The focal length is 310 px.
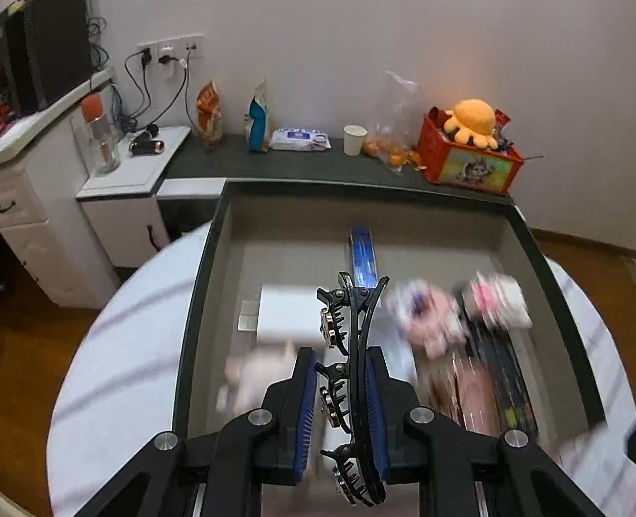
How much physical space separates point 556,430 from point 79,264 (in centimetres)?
117.3

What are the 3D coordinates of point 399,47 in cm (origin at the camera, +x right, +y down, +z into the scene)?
(24.6, -67.6, 80.4)

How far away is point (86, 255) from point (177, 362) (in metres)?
0.940

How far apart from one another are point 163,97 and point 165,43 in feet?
0.670

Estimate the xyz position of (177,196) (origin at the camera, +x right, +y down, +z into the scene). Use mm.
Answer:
(-398, -179, 807)

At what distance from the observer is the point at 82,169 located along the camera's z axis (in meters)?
0.765

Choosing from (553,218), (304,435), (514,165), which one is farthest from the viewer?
(553,218)

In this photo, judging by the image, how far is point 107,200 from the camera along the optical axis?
773 mm

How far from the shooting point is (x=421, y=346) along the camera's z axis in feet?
0.662

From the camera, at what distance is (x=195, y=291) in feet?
0.588

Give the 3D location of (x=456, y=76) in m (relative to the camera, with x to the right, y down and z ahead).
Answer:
(0.459, -0.631, 0.857)

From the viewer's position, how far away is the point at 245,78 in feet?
2.918

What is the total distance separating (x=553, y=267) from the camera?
30.0 centimetres

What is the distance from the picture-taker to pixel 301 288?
0.251 meters

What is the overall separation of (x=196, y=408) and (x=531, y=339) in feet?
0.900

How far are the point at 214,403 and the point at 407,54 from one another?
3.433 feet

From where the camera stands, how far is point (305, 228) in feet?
0.933

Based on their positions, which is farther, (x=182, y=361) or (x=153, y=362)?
(x=153, y=362)

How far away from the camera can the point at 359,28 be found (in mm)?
766

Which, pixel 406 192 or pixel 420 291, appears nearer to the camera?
pixel 420 291

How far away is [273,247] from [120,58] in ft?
3.545

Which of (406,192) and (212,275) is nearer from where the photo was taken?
(212,275)

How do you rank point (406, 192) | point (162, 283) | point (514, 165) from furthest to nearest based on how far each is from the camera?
point (514, 165), point (406, 192), point (162, 283)
